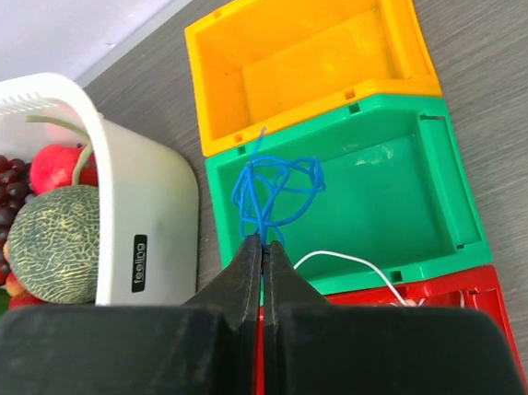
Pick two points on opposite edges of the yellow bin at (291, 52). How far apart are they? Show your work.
Actual size ≈ 17.9 cm
Edge pixels: (194, 81), (417, 22)
Apparent size = √((417 - 194)² + (81 - 22)²) = 231 px
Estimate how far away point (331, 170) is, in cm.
32.1
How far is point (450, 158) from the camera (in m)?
0.248
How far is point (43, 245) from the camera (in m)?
0.307
